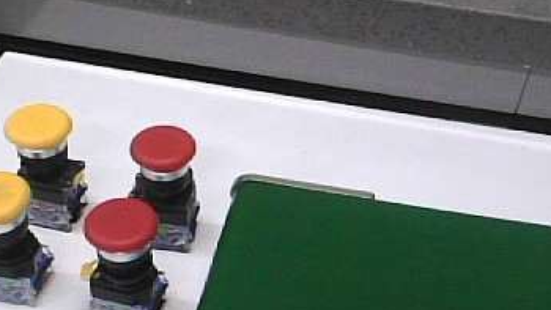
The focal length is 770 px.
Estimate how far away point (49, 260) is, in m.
0.456
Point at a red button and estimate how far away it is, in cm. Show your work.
Position in the image: (164, 148)
Opposite edges: (131, 149), (195, 149)
Span in pixels = 195 - 131 = 64 px
Actual span ~ 3.7 cm
Depth = focal length * actual span / span in pixels = 770 * 3.7 / 64 = 44.5 cm
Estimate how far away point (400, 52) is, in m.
0.579
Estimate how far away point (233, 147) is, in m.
0.569
